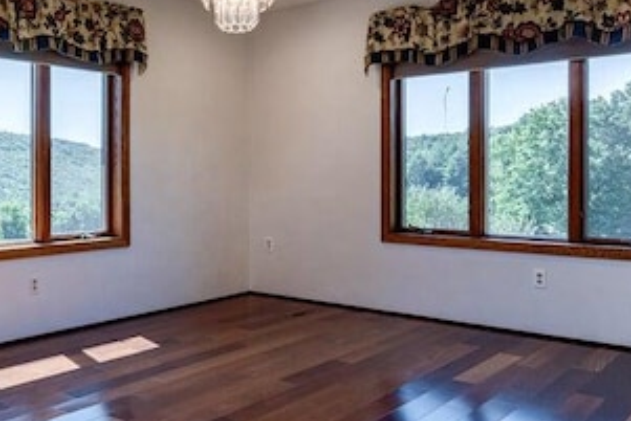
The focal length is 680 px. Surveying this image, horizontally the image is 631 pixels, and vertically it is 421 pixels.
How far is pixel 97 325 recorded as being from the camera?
480 cm

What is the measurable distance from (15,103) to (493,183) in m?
3.42

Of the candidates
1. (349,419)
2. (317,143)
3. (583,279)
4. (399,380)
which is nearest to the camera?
(349,419)

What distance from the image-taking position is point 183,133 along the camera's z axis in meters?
5.50

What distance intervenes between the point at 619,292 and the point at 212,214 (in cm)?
300

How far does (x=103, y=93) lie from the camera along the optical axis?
4.93 m

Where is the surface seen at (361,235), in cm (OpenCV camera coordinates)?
(34, 19, 567)

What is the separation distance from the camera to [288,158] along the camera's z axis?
602cm

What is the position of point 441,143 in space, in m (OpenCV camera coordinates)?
(0.91, -0.52, 5.43)

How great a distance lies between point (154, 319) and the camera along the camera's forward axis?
16.8 feet

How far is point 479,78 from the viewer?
17.1 ft

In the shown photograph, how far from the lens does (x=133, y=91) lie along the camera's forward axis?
501 centimetres

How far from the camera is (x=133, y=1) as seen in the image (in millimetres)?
5017

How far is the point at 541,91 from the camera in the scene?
5.03 meters

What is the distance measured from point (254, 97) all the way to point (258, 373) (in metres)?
3.01

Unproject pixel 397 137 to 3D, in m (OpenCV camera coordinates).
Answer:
(0.60, -0.58, 5.54)

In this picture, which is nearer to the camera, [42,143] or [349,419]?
[349,419]

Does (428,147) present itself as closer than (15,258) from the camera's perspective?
No

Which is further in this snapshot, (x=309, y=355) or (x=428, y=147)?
(x=428, y=147)

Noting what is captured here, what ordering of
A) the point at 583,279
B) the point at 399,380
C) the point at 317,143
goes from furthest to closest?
the point at 317,143
the point at 583,279
the point at 399,380

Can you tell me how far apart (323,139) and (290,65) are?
29.0 inches

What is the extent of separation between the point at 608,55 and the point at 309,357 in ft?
8.87

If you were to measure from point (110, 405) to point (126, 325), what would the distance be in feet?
5.52
